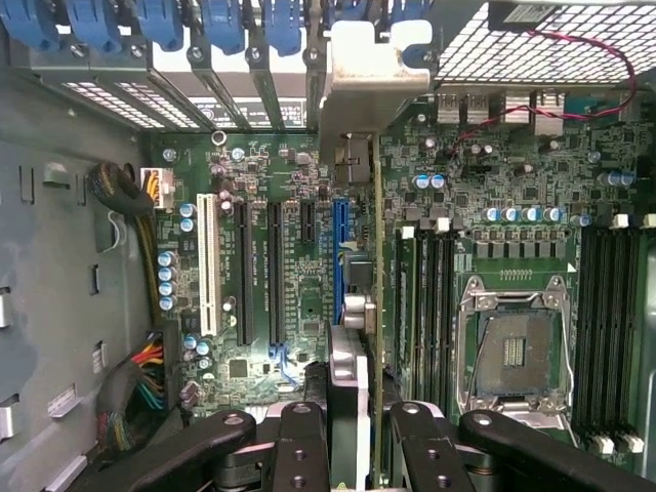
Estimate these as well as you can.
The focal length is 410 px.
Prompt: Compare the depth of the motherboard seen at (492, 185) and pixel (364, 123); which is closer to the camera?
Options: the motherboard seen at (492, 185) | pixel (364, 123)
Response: pixel (364, 123)

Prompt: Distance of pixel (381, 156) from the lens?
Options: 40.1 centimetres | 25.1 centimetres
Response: 25.1 centimetres

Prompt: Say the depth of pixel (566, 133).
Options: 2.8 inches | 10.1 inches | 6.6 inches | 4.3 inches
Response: 10.1 inches

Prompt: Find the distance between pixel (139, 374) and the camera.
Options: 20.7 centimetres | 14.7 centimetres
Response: 20.7 centimetres

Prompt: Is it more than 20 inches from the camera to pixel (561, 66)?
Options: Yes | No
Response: No

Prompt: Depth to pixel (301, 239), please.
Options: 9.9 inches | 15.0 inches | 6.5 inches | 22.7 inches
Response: 9.9 inches

